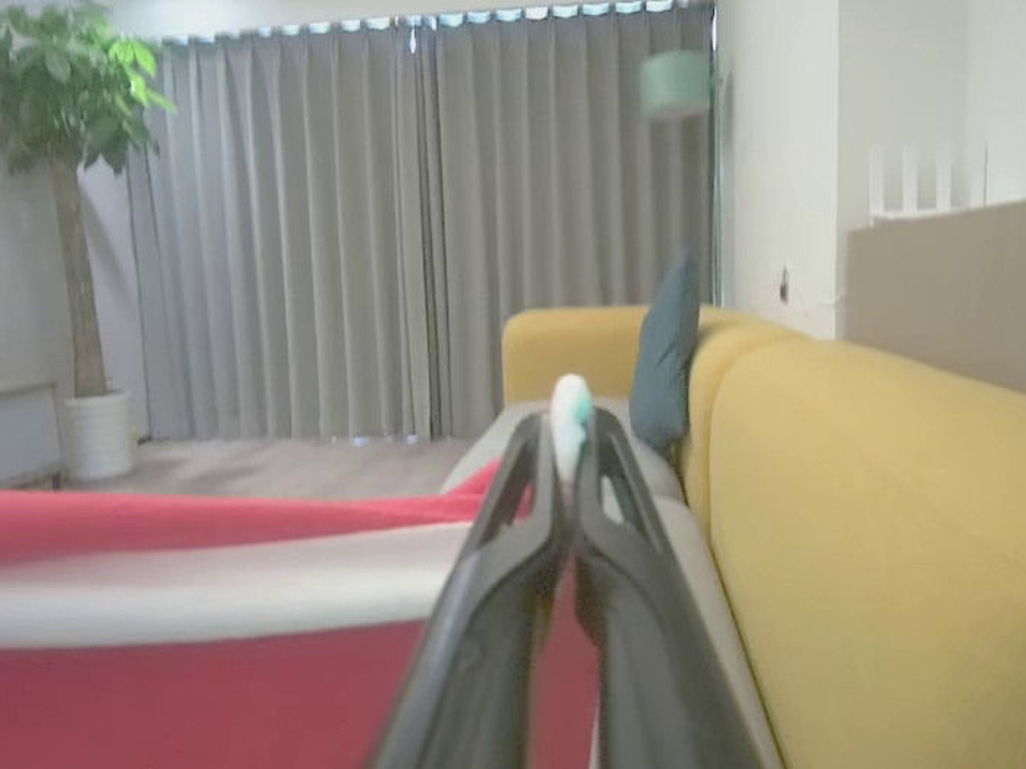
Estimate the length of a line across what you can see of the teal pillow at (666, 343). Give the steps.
Real size ≈ 45.7 cm
Edges: (656, 449), (674, 265)
Size in pixels = √((674 - 656)² + (449 - 265)²) = 185 px
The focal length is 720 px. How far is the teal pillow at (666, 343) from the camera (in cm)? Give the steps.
Distance = focal length × real size / size in pixels = 720 × 45.7 / 185 = 177.9 cm
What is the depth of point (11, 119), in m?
2.764
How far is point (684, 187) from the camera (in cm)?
353.1
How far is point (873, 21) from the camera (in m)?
1.542
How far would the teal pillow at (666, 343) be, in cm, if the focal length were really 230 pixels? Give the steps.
Distance = focal length × real size / size in pixels = 230 × 45.7 / 185 = 56.8 cm
